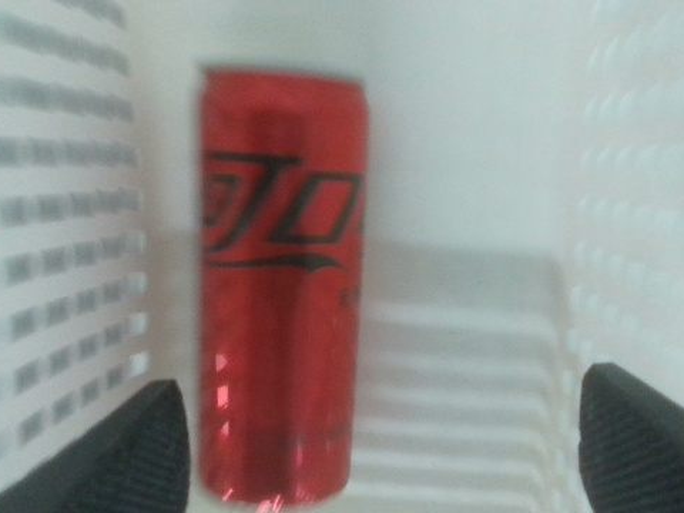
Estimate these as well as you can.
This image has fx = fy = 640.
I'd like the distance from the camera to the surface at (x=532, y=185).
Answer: Close to 22.0 centimeters.
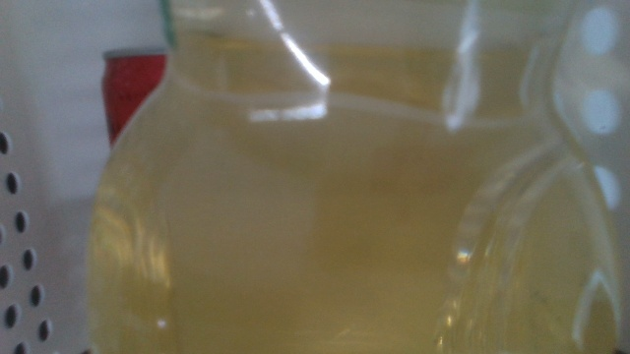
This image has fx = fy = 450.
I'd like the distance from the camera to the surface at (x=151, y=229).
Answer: Close to 16.3 centimeters.
